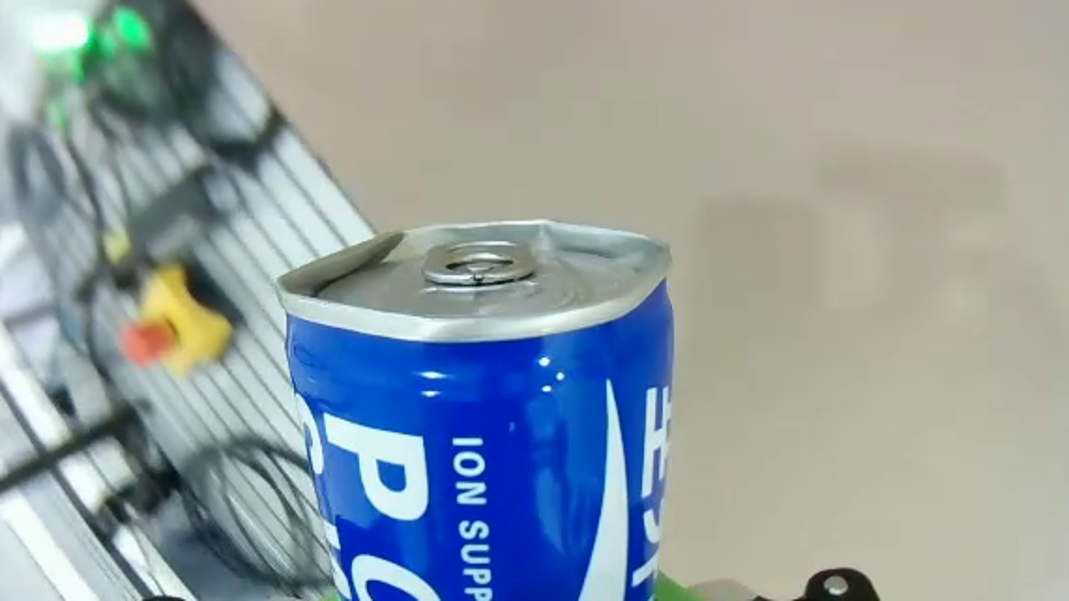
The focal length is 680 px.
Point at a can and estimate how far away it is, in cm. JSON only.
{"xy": [482, 366], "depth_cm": 7.4}
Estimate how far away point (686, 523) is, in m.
0.333
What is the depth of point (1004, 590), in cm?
26.2
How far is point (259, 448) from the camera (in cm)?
66.8
